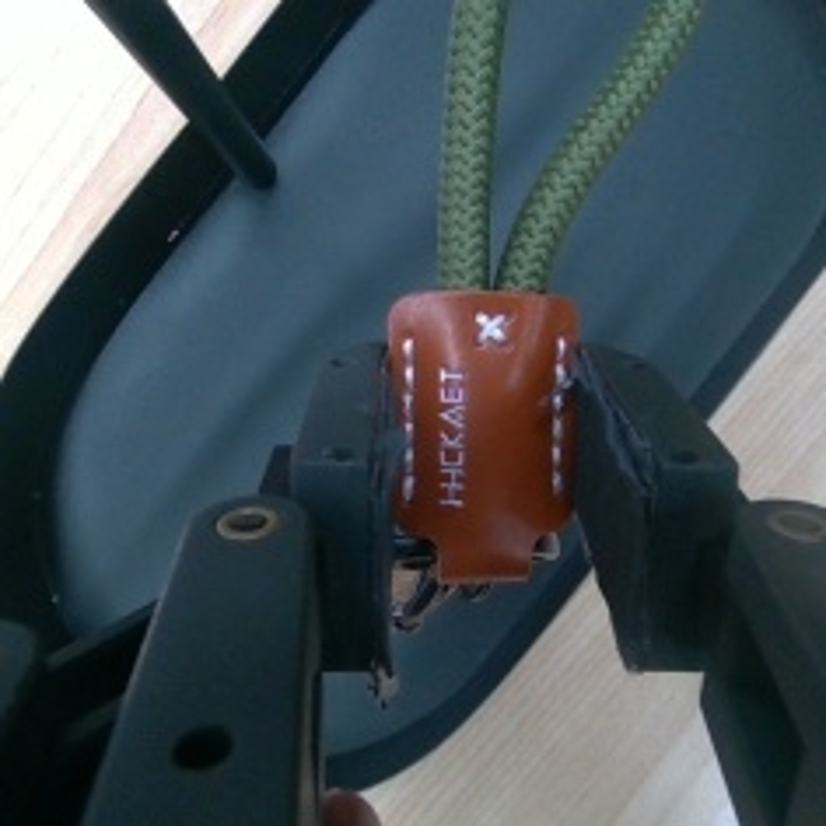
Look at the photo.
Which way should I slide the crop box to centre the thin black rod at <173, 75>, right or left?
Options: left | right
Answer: left
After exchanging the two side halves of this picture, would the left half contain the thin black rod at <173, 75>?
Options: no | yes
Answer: no
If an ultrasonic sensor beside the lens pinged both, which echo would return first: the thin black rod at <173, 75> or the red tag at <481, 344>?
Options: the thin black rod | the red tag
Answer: the red tag
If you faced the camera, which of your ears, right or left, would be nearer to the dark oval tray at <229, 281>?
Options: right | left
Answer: right
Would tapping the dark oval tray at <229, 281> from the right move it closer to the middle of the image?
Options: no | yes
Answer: no
